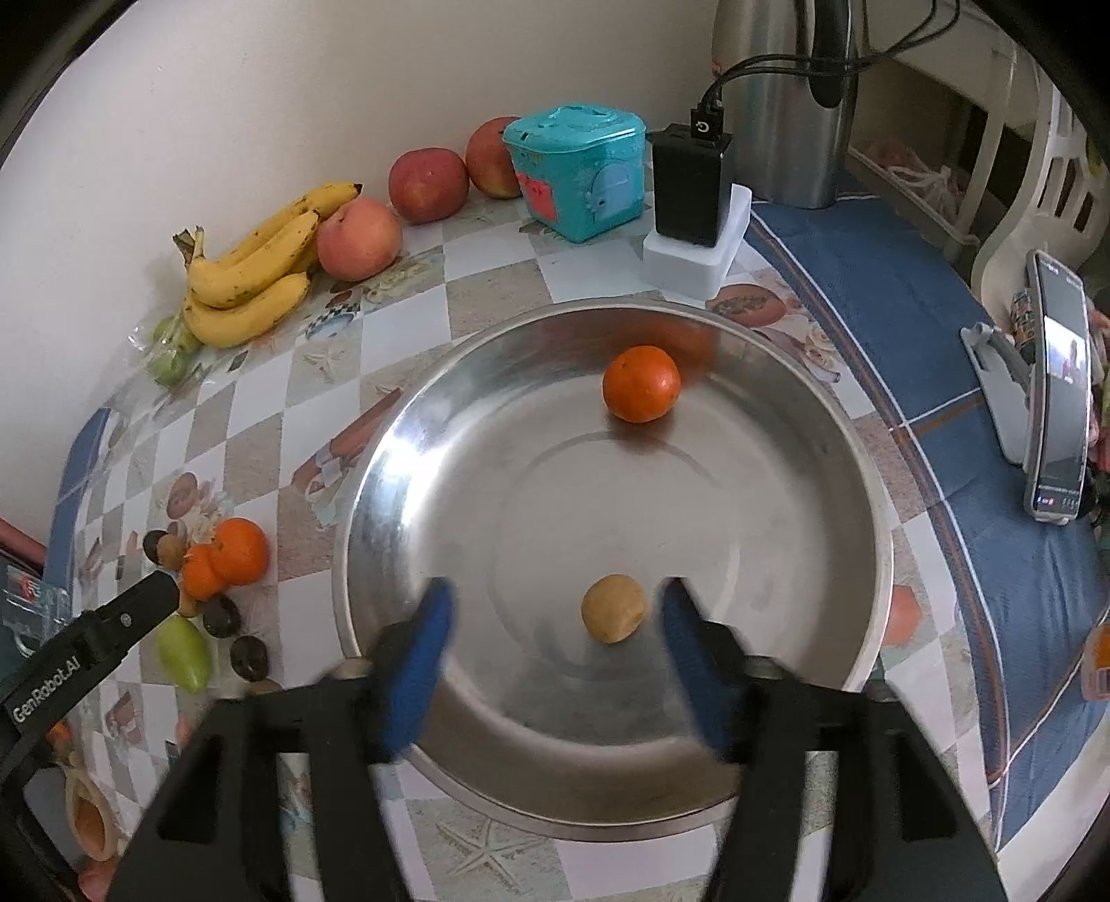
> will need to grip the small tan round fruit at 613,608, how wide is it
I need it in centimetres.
2.5 cm or so.
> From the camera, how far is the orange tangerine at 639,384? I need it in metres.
Around 0.179 m.
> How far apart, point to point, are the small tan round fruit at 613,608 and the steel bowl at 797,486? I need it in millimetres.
Roughly 100 mm.
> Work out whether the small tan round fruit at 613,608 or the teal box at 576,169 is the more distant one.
The teal box is further away.
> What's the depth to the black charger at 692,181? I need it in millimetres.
Around 172 mm.
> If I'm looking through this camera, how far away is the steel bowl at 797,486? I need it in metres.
0.170 m, roughly.
